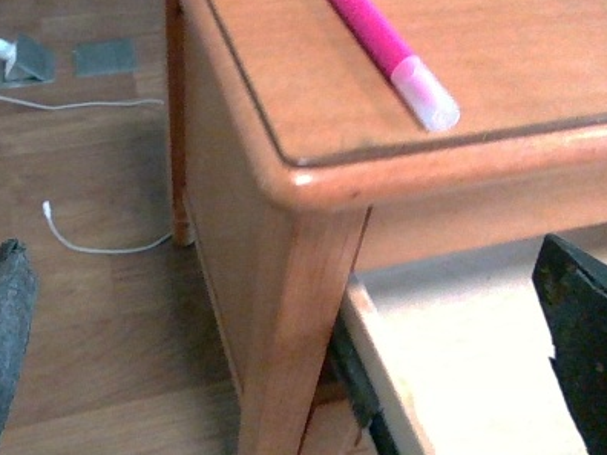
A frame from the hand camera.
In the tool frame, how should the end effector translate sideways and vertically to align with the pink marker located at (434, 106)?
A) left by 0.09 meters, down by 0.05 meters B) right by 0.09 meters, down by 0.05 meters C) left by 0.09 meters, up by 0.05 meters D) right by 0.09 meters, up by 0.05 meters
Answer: B
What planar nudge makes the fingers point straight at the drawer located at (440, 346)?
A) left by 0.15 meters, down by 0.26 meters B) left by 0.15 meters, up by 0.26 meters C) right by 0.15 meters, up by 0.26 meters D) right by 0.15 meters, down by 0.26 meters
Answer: D
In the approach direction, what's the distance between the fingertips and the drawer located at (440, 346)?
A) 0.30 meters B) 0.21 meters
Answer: B
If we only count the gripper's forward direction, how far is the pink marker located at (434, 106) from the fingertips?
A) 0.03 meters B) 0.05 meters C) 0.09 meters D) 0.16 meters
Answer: D
